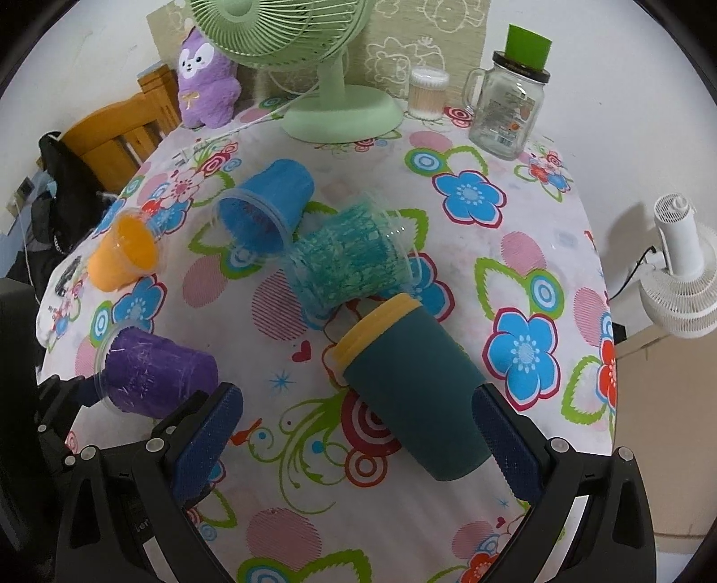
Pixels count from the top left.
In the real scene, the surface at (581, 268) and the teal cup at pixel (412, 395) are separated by 24.8 centimeters, point to point.
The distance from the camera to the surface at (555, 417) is 17.0 centimeters.
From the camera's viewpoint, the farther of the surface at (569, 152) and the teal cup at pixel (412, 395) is the surface at (569, 152).
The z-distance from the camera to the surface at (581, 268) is 22.4 centimeters.
